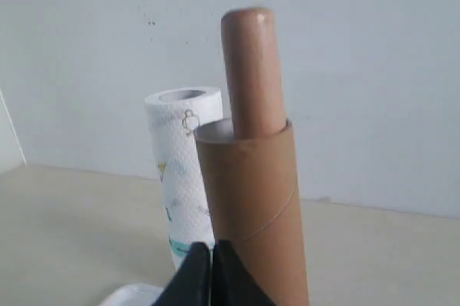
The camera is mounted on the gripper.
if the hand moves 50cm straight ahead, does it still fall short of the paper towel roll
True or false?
False.

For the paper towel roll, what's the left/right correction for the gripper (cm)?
left 3.4

